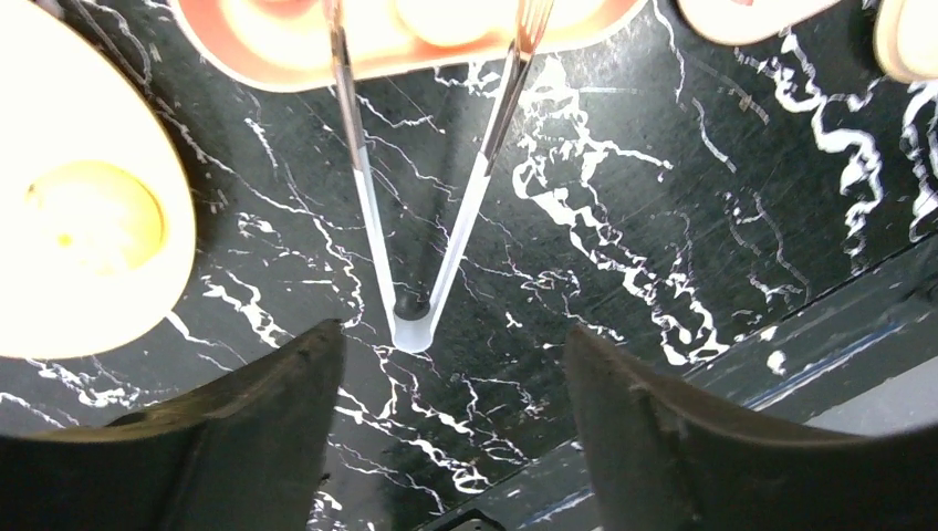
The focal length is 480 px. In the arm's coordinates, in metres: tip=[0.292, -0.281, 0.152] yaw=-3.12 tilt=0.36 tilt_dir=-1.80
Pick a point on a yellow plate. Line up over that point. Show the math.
Yellow plate: pixel (80, 121)
Going straight down, the gripper lands at: (433, 179)
Error right in the image: about -0.169 m
Error up in the image: about 0.037 m
Image right, in the arm's axes = (cos(yaw), sin(yaw)) = (cos(-3.12), sin(-3.12)) = (-1.000, -0.022)
Image up, in the arm's axes = (-sin(yaw), cos(yaw)) = (0.022, -1.000)
Move = error right * image right + error up * image up = -0.169 * (-1.000, -0.022) + 0.037 * (0.022, -1.000) = (0.170, -0.033) m
New position = tip + move = (0.292, -0.281) + (0.170, -0.033) = (0.462, -0.314) m
Length of the move = sqrt(0.170^2 + (-0.033)^2) = 0.173 m
Lined up already (within 0.02 m)? 0.173 >= 0.02, so no
